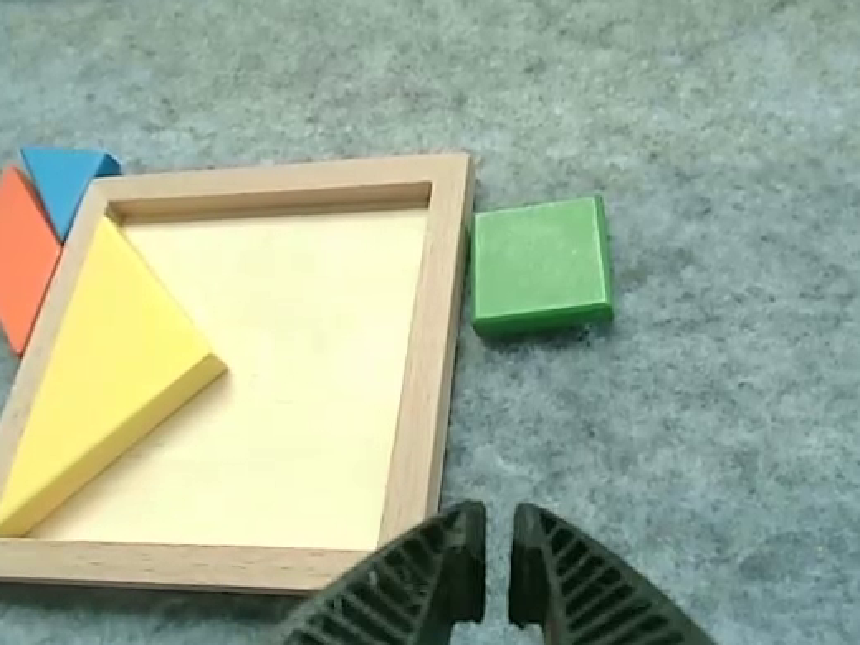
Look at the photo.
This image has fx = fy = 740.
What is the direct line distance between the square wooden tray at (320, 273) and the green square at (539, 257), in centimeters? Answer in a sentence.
The green square at (539, 257) lies at a distance from the square wooden tray at (320, 273) of about 6.4cm.
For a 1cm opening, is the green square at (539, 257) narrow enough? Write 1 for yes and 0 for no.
0
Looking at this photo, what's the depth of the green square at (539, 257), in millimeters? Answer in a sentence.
Relative to the camera, the green square at (539, 257) sits at a depth of 188mm.
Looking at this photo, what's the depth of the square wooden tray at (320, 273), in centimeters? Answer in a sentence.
In camera coordinates, the square wooden tray at (320, 273) has a depth of 20.7cm.
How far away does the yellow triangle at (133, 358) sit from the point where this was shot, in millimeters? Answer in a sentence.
The yellow triangle at (133, 358) has a depth from the camera of 195mm.
